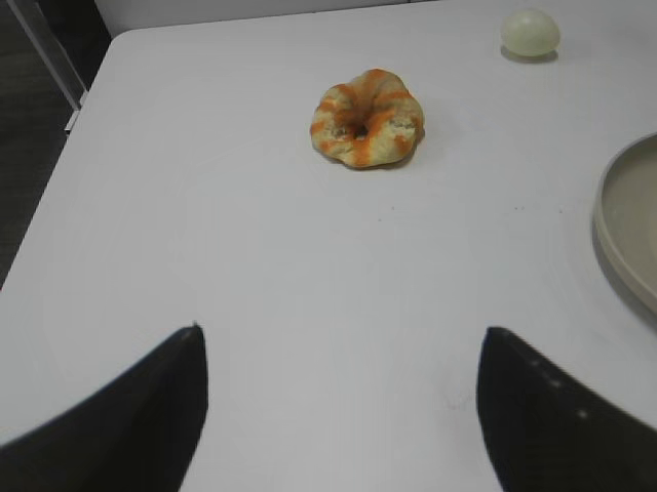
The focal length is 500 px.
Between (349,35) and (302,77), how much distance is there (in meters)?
0.09

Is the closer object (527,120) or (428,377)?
(428,377)

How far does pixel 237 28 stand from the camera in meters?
0.58

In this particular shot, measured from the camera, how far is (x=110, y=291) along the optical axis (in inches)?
13.76

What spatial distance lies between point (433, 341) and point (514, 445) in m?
0.22

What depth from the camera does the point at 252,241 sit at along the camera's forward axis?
0.37 meters

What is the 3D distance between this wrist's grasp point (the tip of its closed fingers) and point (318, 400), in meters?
0.19

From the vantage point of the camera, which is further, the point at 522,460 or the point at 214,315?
the point at 214,315

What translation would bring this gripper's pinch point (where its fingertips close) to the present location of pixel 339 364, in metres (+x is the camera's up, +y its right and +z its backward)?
(-0.049, 0.003, -0.188)

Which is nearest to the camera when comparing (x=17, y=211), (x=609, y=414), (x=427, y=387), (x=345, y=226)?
(x=609, y=414)

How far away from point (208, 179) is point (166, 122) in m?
0.09

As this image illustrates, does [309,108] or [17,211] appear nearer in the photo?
[309,108]

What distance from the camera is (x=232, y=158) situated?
0.44m

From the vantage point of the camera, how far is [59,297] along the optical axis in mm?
345

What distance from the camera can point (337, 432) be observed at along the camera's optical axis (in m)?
0.29

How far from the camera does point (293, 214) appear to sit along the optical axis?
0.39 m

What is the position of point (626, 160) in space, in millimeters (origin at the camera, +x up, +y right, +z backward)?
(53, 221, -381)

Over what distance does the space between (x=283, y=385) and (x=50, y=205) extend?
0.25m

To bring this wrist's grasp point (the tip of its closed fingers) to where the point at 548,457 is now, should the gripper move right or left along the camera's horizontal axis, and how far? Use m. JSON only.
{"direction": "right", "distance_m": 0.034}

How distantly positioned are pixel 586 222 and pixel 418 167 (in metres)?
0.13

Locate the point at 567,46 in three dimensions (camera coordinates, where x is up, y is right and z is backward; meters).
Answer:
(0.192, 0.245, -0.528)

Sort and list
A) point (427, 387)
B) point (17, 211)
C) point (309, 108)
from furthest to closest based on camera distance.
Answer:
point (17, 211), point (309, 108), point (427, 387)

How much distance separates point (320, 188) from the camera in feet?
1.33

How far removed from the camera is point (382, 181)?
0.41m

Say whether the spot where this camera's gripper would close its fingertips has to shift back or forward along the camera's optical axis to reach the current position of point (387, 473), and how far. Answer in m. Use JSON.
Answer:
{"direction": "forward", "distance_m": 0.152}

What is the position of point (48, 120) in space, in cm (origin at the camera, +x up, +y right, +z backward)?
(34.7, -88.2, -158.7)
